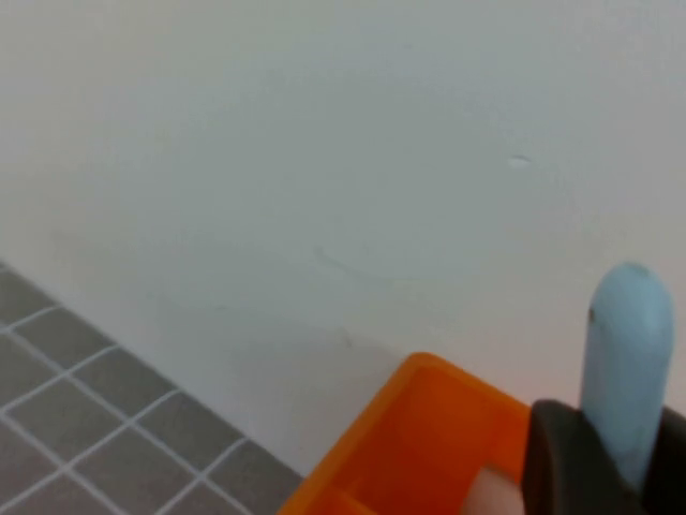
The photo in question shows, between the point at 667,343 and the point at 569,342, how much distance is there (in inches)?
5.77

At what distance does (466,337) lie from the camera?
27.6 cm

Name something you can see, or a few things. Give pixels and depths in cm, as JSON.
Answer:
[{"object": "fork", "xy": [625, 354], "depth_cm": 11.1}]

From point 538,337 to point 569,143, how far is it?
0.078 m

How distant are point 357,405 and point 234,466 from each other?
69 millimetres

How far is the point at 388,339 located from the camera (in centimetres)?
29.7

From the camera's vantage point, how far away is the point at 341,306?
11.95 inches

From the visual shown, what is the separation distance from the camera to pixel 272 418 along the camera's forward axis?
1.164 feet

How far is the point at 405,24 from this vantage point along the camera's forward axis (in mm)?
240

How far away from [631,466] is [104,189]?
314mm

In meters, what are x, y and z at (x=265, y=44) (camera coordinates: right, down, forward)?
(-0.032, -0.095, 0.273)

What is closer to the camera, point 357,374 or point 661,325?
point 661,325

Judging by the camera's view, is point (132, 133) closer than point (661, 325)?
No

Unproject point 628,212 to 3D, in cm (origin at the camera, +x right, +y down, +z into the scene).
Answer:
(9.9, -2.0, 22.6)

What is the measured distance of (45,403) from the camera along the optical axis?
1.060 feet

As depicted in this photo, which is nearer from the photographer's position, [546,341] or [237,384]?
[546,341]

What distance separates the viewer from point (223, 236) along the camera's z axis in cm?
32.5

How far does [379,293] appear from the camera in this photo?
290mm
